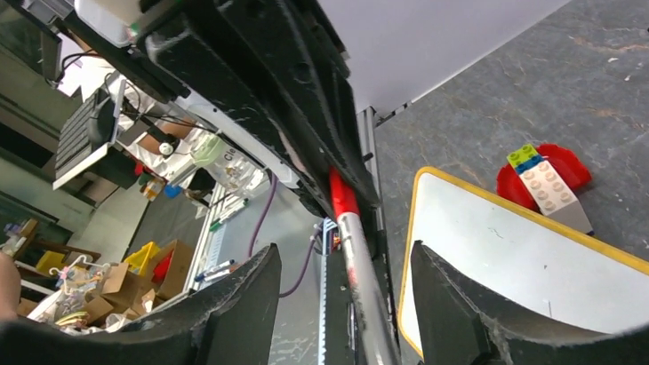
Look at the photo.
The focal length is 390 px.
[INFO] the white toy brick at pixel <549, 190> offset from gripper (L/R): 199 millimetres to the right
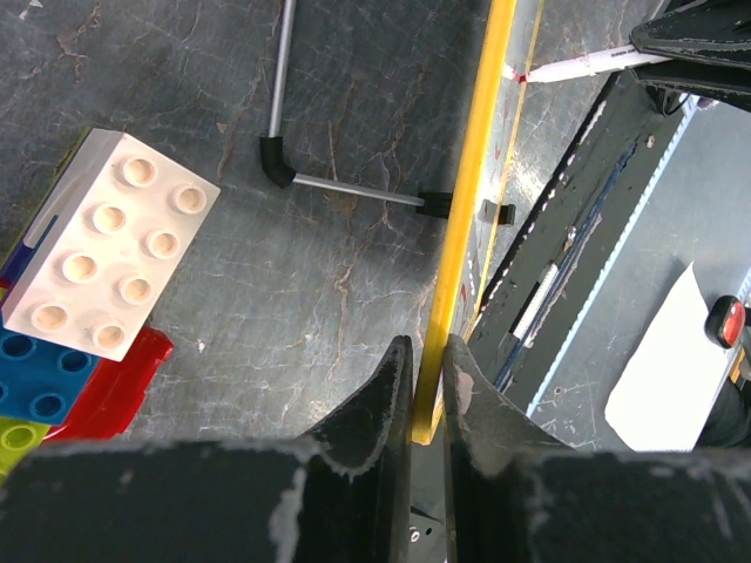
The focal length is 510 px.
[INFO] the white marker at pixel <614, 59> offset from gripper (L/R): 85 millimetres to the right
